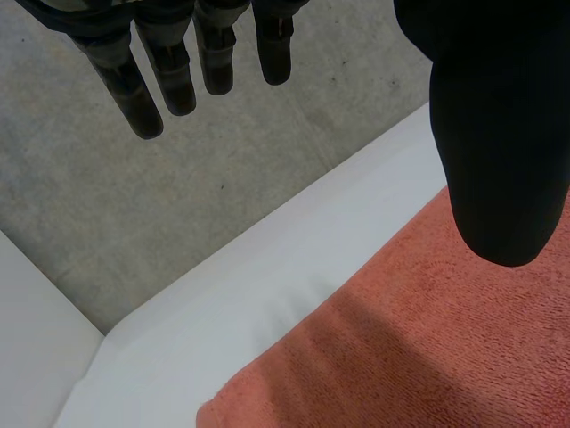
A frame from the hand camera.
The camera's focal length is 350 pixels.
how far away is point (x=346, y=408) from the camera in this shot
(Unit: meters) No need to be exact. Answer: 0.22m
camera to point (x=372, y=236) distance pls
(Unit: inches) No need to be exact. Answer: 15in
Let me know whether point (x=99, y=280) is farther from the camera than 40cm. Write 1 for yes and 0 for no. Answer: 1
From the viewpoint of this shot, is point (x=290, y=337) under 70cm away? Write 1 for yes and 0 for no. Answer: 1
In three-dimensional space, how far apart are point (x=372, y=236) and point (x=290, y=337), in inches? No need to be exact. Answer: 6in
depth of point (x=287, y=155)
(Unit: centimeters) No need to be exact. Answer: 71cm
